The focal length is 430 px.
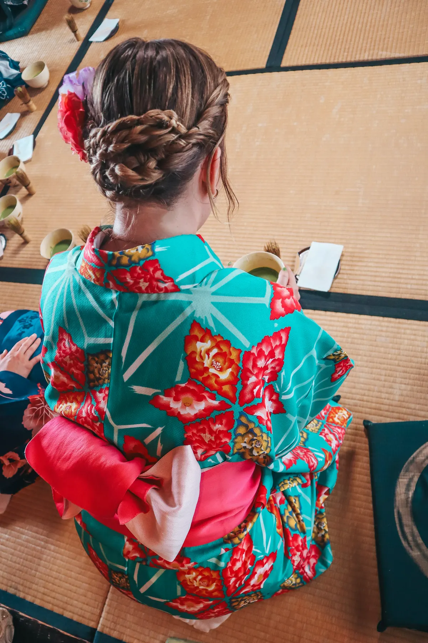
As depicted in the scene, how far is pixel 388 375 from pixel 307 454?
1.64 feet

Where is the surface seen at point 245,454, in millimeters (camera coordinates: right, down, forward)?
(65, 276, 888)

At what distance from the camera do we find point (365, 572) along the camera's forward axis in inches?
49.4

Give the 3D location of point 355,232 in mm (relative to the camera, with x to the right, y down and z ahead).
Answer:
(604, -380, 1820)

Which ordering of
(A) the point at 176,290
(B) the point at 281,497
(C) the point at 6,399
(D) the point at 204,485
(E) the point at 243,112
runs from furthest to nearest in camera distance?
(E) the point at 243,112, (C) the point at 6,399, (B) the point at 281,497, (D) the point at 204,485, (A) the point at 176,290

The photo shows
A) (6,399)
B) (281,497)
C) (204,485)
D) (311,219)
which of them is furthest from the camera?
(311,219)

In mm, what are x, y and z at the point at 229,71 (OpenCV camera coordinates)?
(87, -1436, 2457)

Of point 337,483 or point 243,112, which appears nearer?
point 337,483

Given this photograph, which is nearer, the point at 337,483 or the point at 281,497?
the point at 281,497

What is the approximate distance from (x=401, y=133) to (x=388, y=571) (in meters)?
1.78

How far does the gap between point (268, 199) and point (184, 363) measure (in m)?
1.45

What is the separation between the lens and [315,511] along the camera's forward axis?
1.30 meters

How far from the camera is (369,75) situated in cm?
215

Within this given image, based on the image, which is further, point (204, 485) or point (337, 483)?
point (337, 483)

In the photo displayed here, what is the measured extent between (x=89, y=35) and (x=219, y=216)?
1982mm

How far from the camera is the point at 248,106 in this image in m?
2.30

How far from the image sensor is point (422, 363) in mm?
1519

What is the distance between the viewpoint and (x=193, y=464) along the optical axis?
823mm

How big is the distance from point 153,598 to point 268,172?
1.80 meters

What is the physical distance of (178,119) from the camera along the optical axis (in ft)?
2.37

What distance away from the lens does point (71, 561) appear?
142cm

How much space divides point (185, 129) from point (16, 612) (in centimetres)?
151

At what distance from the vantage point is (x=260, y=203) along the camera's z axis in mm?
2021
